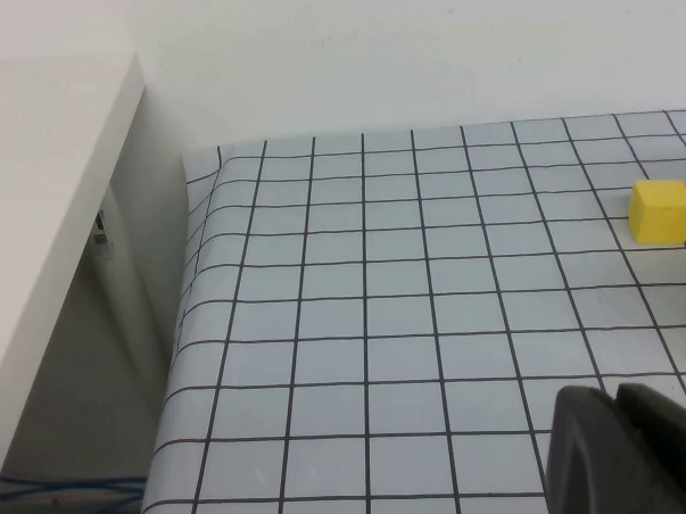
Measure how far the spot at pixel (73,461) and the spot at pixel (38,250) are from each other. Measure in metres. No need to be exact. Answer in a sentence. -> Measured point to point, the spot at pixel (73,461) and the spot at pixel (38,250) are 0.79 metres apart.
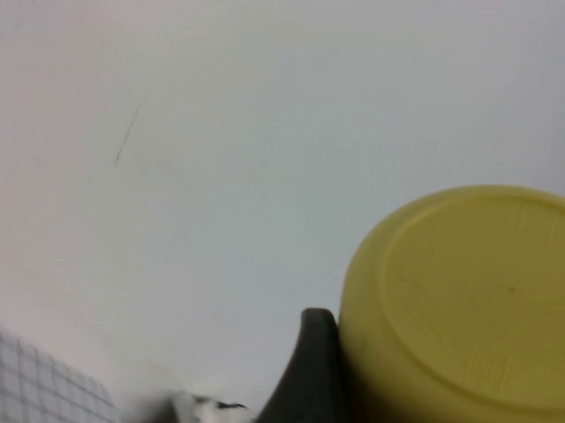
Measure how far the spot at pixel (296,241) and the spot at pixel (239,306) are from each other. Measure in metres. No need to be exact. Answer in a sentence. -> Measured point to point, the spot at pixel (296,241) and the spot at pixel (239,306) are 0.18 metres apart.
